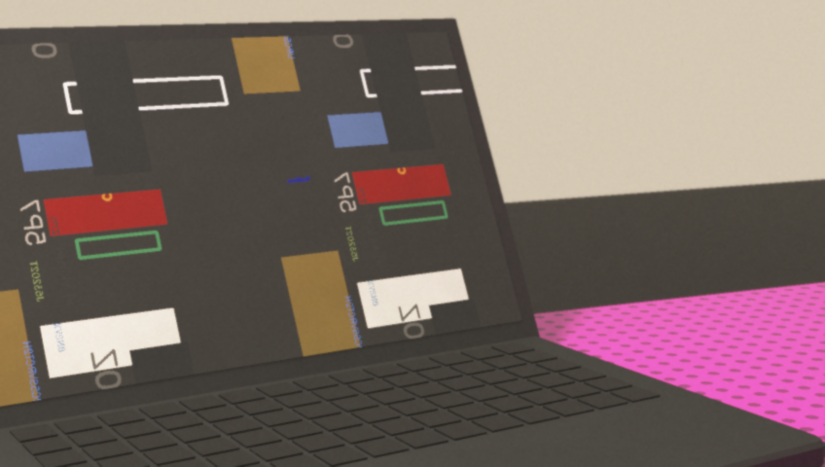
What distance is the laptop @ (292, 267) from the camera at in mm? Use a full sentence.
The distance from the camera to the laptop @ (292, 267) is 660 millimeters.

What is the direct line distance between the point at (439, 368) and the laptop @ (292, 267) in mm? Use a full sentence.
Going straight from the point at (439, 368) to the laptop @ (292, 267) covers 87 millimeters.

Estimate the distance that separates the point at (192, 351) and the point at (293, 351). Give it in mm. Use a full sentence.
The 3D distance between the point at (192, 351) and the point at (293, 351) comes to 51 millimeters.

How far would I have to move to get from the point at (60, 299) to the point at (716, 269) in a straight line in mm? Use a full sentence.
The straight-line distance between the point at (60, 299) and the point at (716, 269) is 3496 millimeters.

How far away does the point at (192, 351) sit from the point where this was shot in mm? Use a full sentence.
In camera coordinates, the point at (192, 351) has a depth of 623 millimeters.

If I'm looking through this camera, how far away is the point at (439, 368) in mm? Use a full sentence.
The point at (439, 368) appears at a camera distance of 654 millimeters.

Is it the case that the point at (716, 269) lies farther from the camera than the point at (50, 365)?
Yep.

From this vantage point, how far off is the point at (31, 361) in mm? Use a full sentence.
Relative to the camera, the point at (31, 361) sits at a depth of 587 millimeters.

